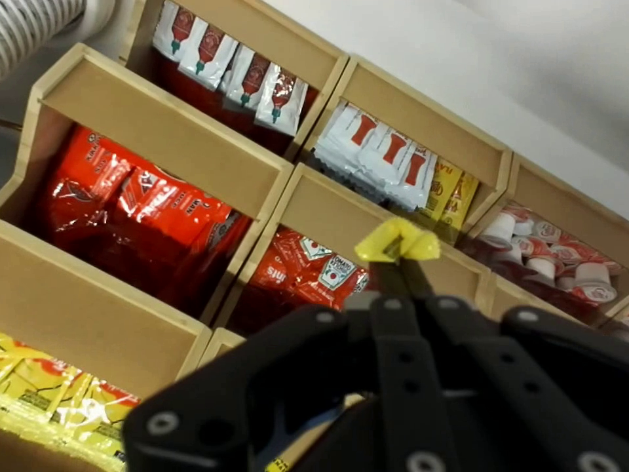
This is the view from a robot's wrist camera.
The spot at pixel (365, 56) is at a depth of 15.9 inches.
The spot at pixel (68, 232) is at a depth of 13.3 inches.
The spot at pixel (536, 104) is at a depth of 15.2 inches.
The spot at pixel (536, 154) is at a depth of 16.7 inches.
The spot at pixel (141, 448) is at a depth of 3.1 inches.
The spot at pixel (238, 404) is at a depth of 3.6 inches.
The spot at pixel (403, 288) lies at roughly 5.5 inches from the camera.
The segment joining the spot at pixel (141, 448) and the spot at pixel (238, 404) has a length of 0.8 inches.
